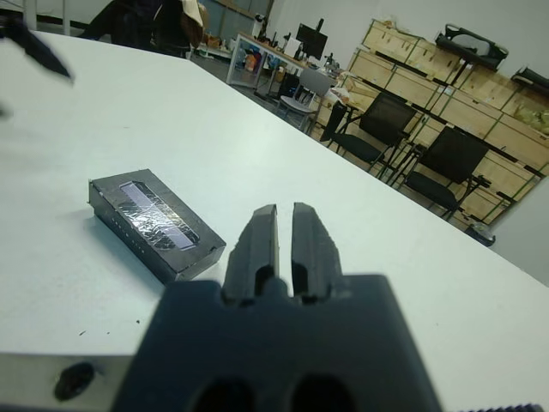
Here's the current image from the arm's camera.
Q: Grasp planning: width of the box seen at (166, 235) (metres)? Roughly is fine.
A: 0.06
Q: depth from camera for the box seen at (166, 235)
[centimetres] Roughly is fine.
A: 21
